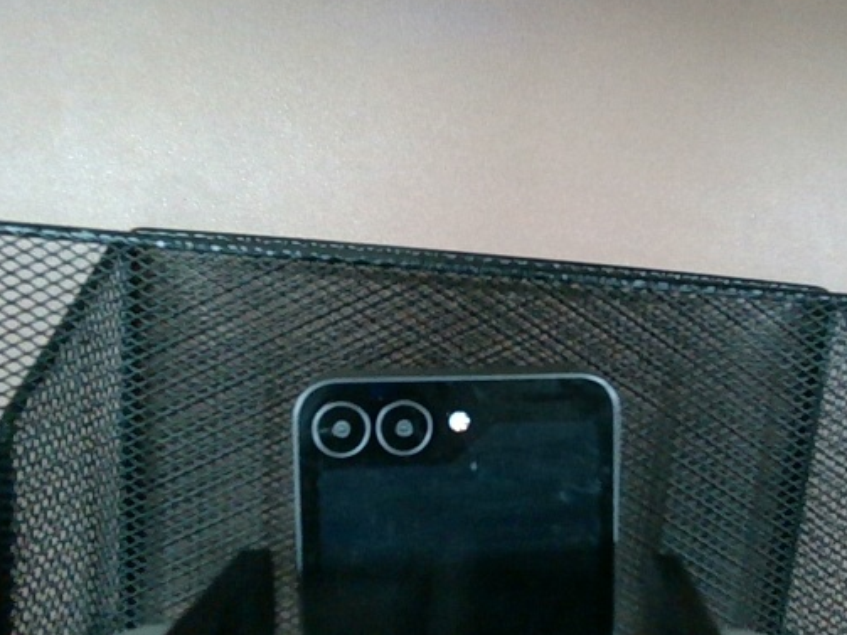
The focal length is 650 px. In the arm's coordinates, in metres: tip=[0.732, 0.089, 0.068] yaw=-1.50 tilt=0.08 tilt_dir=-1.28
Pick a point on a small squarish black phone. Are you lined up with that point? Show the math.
Small squarish black phone: pixel (457, 553)
Spot straight below the gripper: (466, 571)
Gap right in the image ≈ -0.002 m
Gap up in the image ≈ 0.011 m
Image right, in the arm's axes = (cos(yaw), sin(yaw)) = (cos(-1.50), sin(-1.50)) = (0.071, -0.997)
Image up, in the arm's axes = (-sin(yaw), cos(yaw)) = (0.997, 0.071)
Move = gap right × image right + gap up × image up = -0.002 × (0.071, -0.997) + 0.011 × (0.997, 0.071) = (0.011, 0.003) m
Target = tip + move = (0.732, 0.089) + (0.011, 0.003) = (0.743, 0.092) m
Distance to move = √(0.011² + 0.003²) = 0.011 m
Lined up (within 0.02 m)? 0.011 < 0.02, so yes
